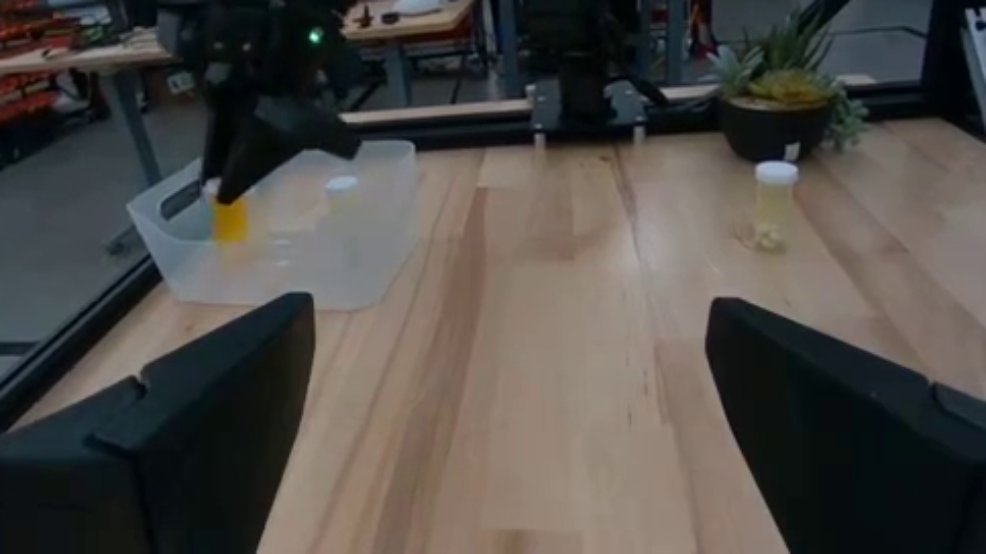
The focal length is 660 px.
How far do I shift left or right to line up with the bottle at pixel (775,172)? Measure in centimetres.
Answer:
20.4 cm to the right
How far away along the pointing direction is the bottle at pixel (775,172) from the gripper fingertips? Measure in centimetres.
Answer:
34.5 cm
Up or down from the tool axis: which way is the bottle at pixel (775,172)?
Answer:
down
